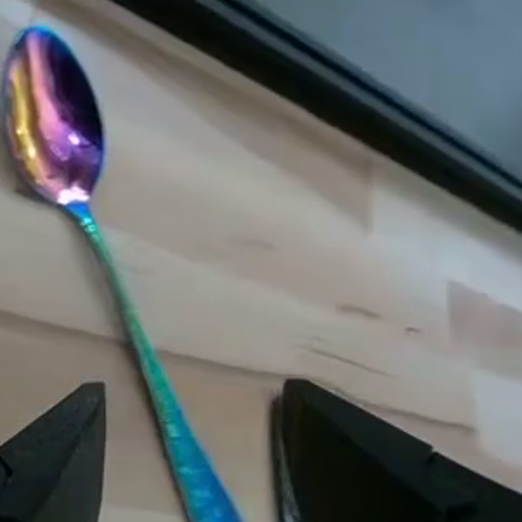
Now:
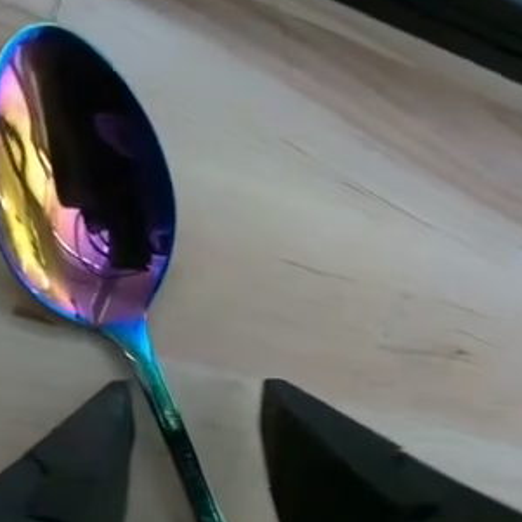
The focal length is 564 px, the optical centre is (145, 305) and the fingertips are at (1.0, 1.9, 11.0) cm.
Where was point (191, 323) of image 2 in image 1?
[116, 210]
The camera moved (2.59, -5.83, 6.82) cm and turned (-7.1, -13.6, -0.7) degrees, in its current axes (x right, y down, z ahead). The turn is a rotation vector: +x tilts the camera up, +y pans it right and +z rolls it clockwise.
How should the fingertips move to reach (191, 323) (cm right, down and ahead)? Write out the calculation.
Same point in image 1: (116, 210)
Lens distortion: small
Without the rotation = (116, 210) rotated by (7.1, 13.6, 0.7) degrees = (254, 134)
Shift in y = 134 - 323 = -189 px
Pixels from centre = 134 - 305 = -171 px
Depth = (focal length * move down - pixels from centre * move ahead) / shift = (564 * (-5.83) - (-171) * 6.82) / (-189) = (-3288.12 - (-1166.22)) / (-189) = -2121.9 / (-189) = 11.2 cm
Right of the camera = (x - centre x) * depth / focal length = (191 - 145) * 11.2 / 564 = 0.9 cm
Down from the camera = (y - centre y) * depth / focal length = (323 - 305) * 11.2 / 564 = 0.4 cm
From the fingertips = (right, down, depth) - fingertips = (0.9, 0.4, 11.2) - (1.0, 1.9, 11.0) = (-0.1, -1.5, 0.2) cm
Between the fingers? maybe
